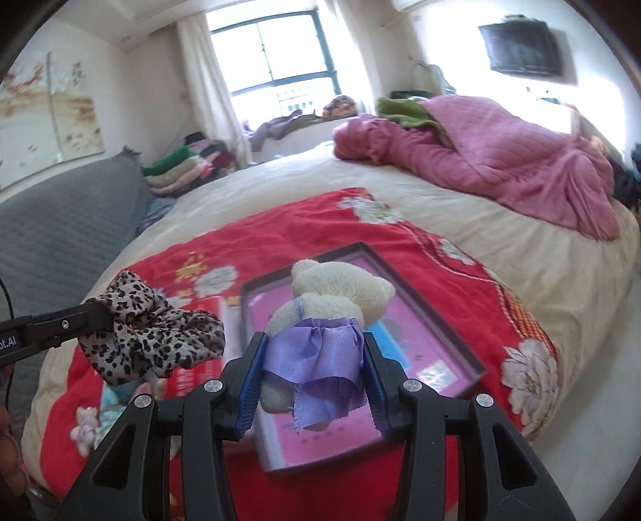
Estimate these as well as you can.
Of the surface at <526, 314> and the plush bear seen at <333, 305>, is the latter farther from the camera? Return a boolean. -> false
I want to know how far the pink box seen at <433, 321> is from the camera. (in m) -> 0.271 m
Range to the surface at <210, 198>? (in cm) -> 124.4 cm
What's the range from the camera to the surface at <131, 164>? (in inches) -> 53.5 in
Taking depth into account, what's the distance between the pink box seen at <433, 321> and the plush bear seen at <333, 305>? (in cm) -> 20.5 cm
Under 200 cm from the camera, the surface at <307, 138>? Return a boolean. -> false
